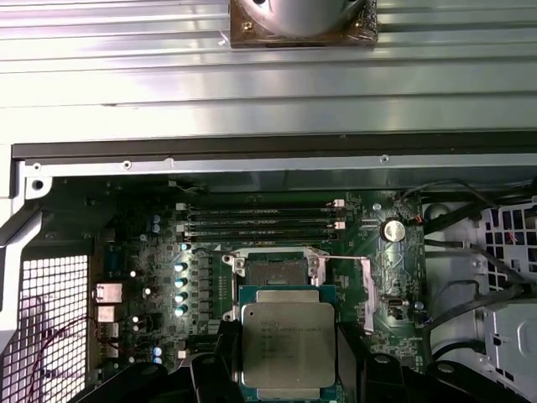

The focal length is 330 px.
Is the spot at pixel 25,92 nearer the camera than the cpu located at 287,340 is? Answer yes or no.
No
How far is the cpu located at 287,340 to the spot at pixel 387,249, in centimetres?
20.3
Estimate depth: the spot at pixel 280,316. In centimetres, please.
14.7
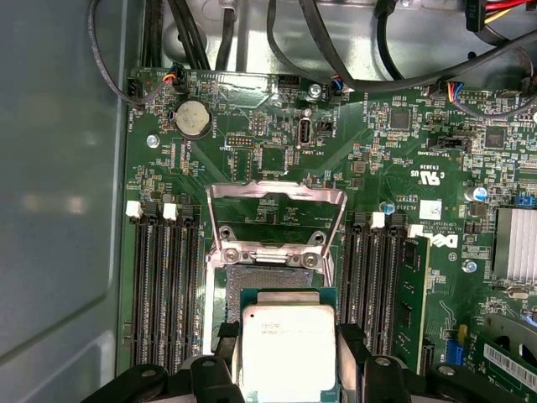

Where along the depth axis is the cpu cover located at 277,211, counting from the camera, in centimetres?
19.9
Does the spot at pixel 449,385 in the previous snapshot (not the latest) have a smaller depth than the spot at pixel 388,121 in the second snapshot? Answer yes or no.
Yes
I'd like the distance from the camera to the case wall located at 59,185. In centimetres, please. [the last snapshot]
14.1
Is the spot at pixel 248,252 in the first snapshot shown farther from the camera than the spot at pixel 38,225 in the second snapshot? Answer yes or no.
Yes
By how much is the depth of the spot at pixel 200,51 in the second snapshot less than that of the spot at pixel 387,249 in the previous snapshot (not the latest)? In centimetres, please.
11.1
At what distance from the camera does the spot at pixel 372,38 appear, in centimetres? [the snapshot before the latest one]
35.0
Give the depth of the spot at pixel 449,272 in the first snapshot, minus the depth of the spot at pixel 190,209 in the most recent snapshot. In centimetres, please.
14.2
